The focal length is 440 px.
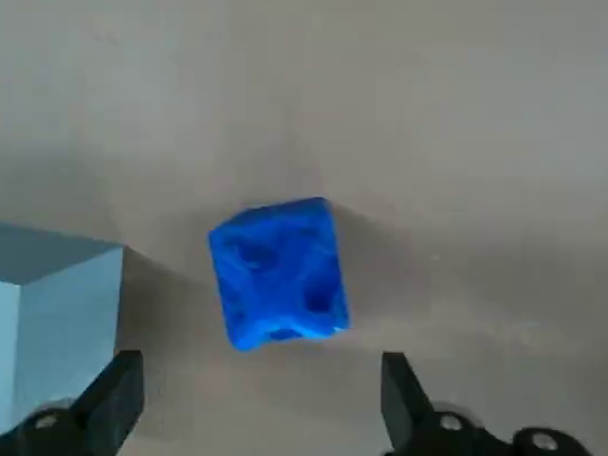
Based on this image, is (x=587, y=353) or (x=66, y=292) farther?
(x=587, y=353)

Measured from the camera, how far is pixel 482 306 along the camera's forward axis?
8.89 inches

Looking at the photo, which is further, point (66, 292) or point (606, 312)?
point (606, 312)

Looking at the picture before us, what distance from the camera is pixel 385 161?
21.7 centimetres

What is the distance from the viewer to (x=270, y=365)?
0.234m

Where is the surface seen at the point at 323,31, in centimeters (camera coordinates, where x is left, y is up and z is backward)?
(-0.9, 9.5, -20.9)

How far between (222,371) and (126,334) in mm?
56

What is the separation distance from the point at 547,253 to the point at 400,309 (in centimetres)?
7.7

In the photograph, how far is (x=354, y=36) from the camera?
8.24 inches

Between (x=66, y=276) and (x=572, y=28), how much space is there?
25.1cm

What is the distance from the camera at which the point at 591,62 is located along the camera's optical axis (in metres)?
0.207

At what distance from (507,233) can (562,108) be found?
0.210 feet

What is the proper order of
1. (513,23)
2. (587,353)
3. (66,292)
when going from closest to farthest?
1. (66,292)
2. (513,23)
3. (587,353)

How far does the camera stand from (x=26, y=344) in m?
0.158

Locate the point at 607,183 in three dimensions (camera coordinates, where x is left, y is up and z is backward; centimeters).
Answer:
(-14.6, 2.2, -21.5)

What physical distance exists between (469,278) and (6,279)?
0.202 meters

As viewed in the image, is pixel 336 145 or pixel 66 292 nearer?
pixel 66 292

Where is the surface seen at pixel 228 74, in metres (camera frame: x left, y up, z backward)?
(0.037, 0.076, -0.214)

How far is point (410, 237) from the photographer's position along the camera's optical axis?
22.2cm

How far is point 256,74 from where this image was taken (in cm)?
21.3

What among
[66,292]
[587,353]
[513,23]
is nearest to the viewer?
[66,292]

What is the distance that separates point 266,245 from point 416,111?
111 millimetres

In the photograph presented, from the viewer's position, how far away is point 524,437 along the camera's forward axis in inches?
3.78
